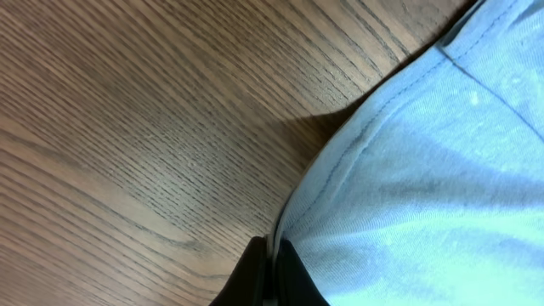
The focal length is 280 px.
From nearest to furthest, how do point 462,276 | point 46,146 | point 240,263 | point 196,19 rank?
point 240,263 < point 196,19 < point 46,146 < point 462,276

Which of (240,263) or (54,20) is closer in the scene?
(240,263)

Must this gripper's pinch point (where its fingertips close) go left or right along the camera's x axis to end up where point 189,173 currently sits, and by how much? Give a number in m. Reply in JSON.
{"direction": "left", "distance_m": 0.045}

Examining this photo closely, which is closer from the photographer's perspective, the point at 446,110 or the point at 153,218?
the point at 446,110

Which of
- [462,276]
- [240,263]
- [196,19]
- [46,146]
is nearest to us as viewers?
[240,263]

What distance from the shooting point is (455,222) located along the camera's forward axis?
155mm

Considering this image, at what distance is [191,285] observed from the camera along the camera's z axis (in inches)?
7.15

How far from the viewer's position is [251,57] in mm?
133

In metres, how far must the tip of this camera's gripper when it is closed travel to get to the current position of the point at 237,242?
0.08

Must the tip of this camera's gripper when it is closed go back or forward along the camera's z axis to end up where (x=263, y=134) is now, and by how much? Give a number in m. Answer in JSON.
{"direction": "forward", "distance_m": 0.051}

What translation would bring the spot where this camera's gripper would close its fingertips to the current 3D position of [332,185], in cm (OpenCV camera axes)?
(3.3, -1.7, 5.1)

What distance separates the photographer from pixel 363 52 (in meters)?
0.13

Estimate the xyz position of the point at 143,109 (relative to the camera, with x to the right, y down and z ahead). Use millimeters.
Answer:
(-67, -23, 142)

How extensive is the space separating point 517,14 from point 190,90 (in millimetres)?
157

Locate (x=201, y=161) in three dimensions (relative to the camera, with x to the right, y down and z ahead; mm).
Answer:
(-39, 4, 152)

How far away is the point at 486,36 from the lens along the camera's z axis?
0.415 feet

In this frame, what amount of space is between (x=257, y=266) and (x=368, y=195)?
0.09 m

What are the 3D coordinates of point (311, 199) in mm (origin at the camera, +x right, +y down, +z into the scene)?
(21, 24, 147)

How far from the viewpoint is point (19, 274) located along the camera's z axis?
179mm

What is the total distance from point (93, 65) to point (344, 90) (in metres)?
0.12

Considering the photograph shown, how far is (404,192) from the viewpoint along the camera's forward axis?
0.482 ft

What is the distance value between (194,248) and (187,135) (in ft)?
0.24

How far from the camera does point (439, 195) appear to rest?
148mm

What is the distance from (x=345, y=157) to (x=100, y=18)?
135 mm

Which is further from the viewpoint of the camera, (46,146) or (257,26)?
(46,146)

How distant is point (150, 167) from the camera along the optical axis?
15.3 centimetres

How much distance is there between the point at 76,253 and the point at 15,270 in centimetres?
4.5
